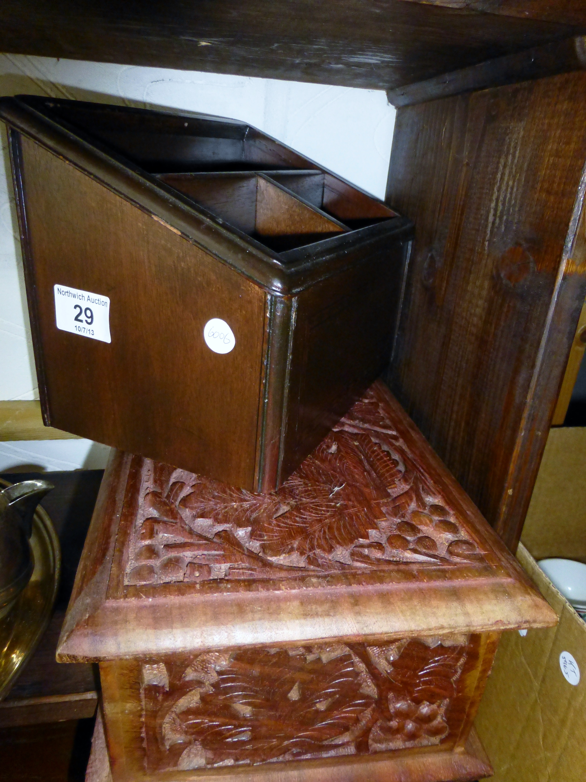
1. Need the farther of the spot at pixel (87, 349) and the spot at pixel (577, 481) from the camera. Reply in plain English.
Out of the spot at pixel (87, 349) and the spot at pixel (577, 481), the one further from the camera is the spot at pixel (577, 481).
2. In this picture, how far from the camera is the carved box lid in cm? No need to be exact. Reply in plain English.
The camera is separated from the carved box lid by 36 cm.
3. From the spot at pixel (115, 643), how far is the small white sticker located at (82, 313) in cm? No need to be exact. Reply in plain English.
A straight line from the spot at pixel (115, 643) to the small white sticker located at (82, 313) would be 19 cm long.
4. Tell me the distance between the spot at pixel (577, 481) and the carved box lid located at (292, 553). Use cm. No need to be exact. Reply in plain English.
The carved box lid located at (292, 553) lies at a distance from the spot at pixel (577, 481) of about 30 cm.
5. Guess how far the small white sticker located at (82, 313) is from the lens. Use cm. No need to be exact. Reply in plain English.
In camera coordinates, the small white sticker located at (82, 313) has a depth of 38 cm.
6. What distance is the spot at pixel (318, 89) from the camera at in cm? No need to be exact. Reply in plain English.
The distance between the lens and the spot at pixel (318, 89) is 52 cm.
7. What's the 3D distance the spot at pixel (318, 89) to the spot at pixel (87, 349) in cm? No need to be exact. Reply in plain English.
In the real scene, the spot at pixel (318, 89) and the spot at pixel (87, 349) are separated by 30 cm, point to point.
